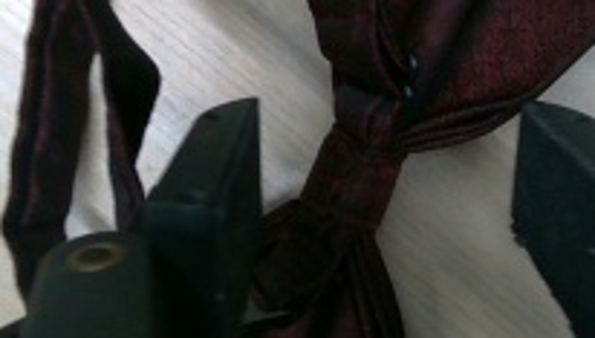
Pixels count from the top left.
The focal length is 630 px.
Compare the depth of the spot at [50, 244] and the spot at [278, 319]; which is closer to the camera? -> The spot at [278, 319]
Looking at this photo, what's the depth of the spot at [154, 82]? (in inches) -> 5.0 in
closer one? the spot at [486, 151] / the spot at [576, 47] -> The spot at [576, 47]
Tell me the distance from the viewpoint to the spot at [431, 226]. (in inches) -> 5.1 in
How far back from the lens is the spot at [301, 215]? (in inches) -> 3.8 in
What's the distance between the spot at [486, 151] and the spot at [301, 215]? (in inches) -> 1.9 in
